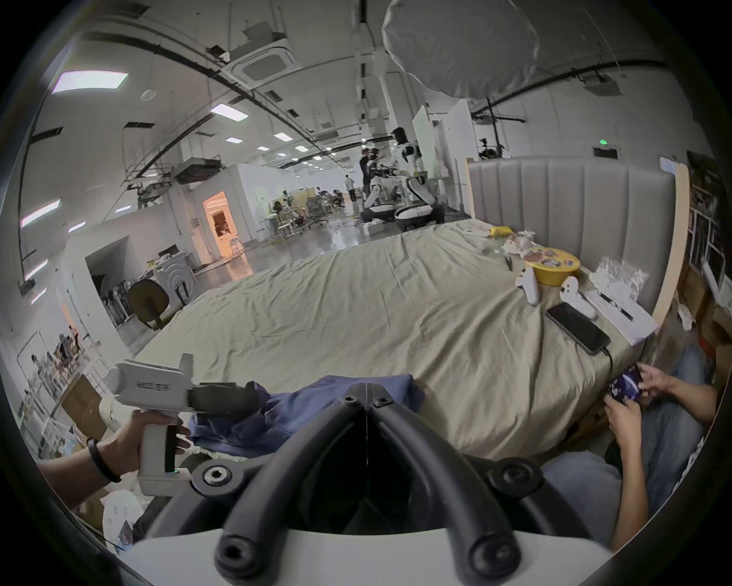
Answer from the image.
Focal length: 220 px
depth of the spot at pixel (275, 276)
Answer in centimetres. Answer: Around 110.8 centimetres.
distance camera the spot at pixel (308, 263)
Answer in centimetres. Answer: Around 116.3 centimetres.
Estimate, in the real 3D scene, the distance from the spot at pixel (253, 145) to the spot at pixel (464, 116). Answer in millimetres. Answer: Around 7355 millimetres.
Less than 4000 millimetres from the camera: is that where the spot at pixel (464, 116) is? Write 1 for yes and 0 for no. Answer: 1
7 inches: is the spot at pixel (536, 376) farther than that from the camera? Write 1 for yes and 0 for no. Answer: 1
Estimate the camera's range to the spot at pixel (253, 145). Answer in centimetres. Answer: Around 597.9 centimetres.
